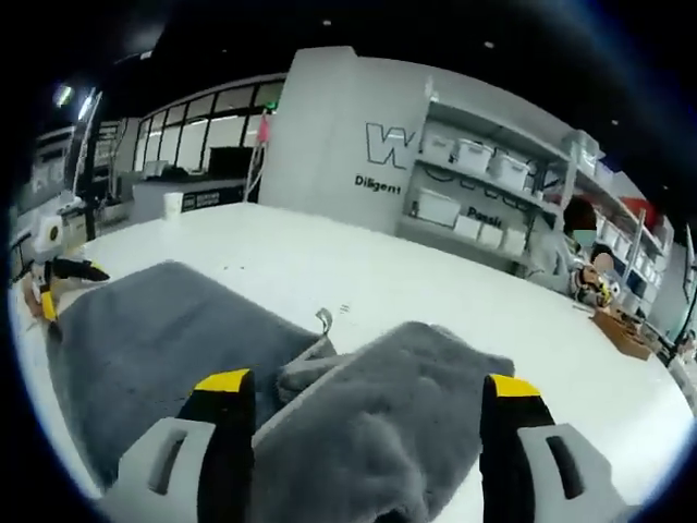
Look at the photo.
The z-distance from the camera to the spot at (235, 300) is 281 millimeters.
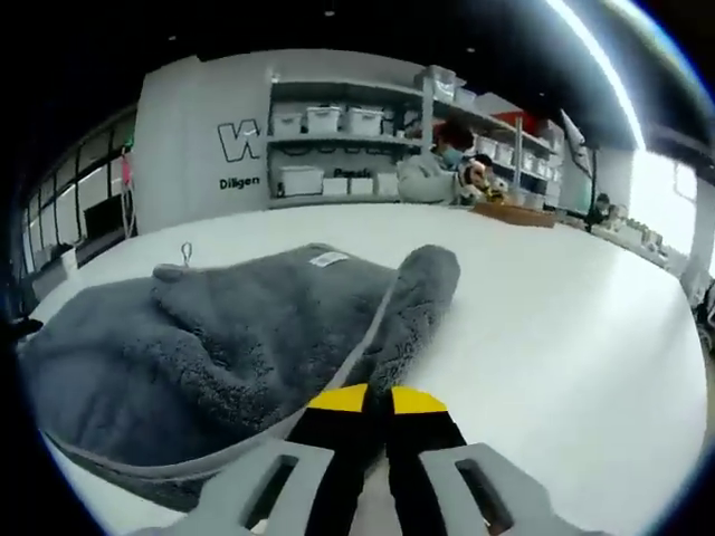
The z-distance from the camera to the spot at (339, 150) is 2357 millimeters.
